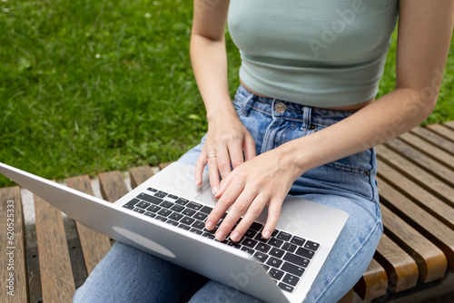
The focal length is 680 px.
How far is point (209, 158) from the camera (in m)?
0.993
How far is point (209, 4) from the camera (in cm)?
113.9
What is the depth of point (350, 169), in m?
1.006
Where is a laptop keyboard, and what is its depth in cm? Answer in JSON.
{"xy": [266, 251], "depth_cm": 87.8}
